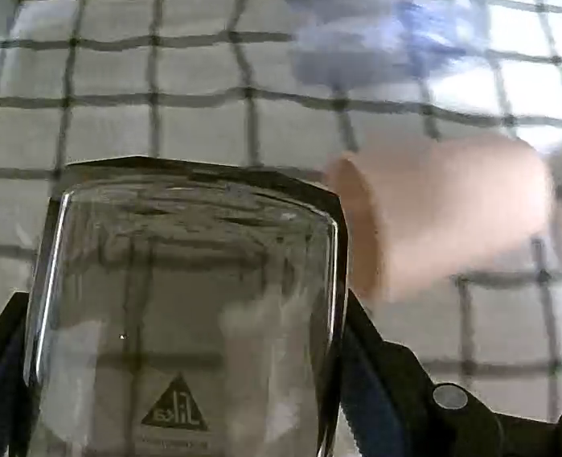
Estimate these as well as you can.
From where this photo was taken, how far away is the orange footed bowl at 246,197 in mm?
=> This image doesn't seem to have an orange footed bowl in it.
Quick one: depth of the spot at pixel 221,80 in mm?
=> 300 mm
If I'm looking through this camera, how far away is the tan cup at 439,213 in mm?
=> 205 mm
